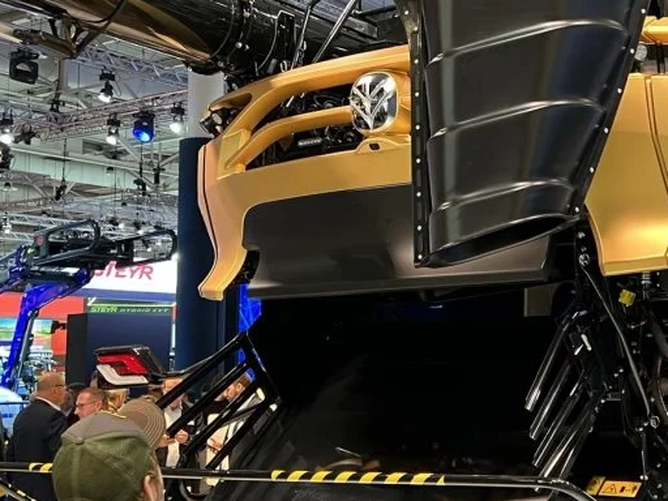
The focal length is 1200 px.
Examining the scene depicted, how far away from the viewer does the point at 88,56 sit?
18.2 metres

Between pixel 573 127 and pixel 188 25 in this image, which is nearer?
pixel 573 127

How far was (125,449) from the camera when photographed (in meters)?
2.24

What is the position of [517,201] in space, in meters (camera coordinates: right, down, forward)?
(0.42, -0.11, 2.74)

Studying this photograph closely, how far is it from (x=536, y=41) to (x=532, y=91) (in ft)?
0.42

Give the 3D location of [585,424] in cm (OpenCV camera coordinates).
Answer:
(72, 50, 341)

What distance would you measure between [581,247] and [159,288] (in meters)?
25.7

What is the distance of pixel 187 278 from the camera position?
36.8ft

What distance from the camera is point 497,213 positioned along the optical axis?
2745 mm

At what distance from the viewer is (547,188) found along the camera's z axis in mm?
2738

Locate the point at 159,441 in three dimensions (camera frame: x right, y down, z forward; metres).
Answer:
(-0.80, 0.89, 5.80)

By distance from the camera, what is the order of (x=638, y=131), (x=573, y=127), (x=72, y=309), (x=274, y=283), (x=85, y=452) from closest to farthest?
(x=85, y=452) → (x=573, y=127) → (x=638, y=131) → (x=274, y=283) → (x=72, y=309)

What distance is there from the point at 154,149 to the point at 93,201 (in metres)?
4.18

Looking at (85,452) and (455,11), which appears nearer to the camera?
(85,452)

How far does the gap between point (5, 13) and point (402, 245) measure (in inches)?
565

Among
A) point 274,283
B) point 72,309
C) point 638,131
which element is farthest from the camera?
point 72,309

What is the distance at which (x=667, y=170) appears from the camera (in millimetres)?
3304

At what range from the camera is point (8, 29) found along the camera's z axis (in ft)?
12.5

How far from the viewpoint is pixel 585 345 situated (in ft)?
11.4

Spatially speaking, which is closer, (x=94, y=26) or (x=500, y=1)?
(x=500, y=1)

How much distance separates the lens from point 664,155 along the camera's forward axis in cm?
331

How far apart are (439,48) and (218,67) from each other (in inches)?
69.1

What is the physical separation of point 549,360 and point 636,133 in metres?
0.72
